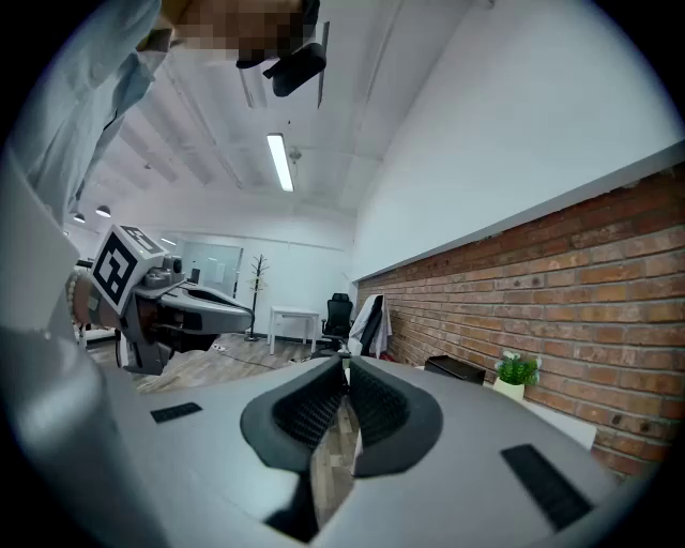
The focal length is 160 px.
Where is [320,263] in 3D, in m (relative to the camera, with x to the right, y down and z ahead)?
(-0.534, -0.278, 3.522)

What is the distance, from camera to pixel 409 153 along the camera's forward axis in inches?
49.67

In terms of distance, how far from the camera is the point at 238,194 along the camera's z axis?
3.405 metres

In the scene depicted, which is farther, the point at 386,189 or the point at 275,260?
the point at 275,260

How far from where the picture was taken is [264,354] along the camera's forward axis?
7.888 ft

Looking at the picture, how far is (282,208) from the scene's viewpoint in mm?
3544

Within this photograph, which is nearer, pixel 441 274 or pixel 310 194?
pixel 441 274

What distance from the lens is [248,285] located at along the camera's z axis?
3.246m

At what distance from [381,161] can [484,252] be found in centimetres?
227.2

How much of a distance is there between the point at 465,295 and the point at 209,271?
4570 millimetres

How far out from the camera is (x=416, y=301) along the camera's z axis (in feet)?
4.111

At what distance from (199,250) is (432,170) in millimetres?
4773

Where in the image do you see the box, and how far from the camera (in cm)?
(455, 368), 58.0 cm

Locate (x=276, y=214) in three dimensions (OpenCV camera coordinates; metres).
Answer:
(-1.604, -1.459, 3.513)

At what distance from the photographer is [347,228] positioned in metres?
3.690

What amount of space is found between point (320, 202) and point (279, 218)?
1.030 m

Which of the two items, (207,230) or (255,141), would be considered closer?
(255,141)

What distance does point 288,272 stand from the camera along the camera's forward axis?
3.407 metres
